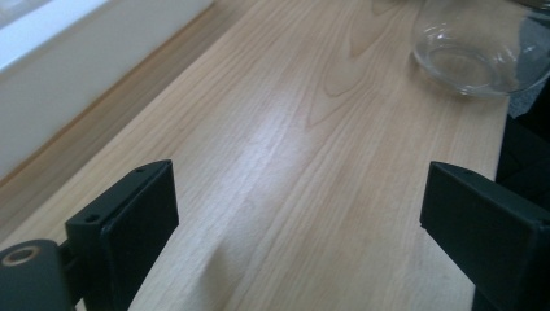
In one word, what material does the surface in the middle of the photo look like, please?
Wood
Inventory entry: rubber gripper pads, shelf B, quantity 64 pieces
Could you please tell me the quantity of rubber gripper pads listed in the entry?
64 pieces
Which one is farther, camera-wise: the spot @ (78, 71) or pixel (29, 40)?
The spot @ (78, 71).
Which has more distance from the camera: the bowl @ (476, 55) or pixel (86, 74)?
The bowl @ (476, 55).
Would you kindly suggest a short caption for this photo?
Gripper view over a tabletop
Need the closer of pixel (334, 293) and pixel (435, 128) to the camera.
Pixel (334, 293).
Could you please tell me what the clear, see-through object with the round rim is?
A glass bowl
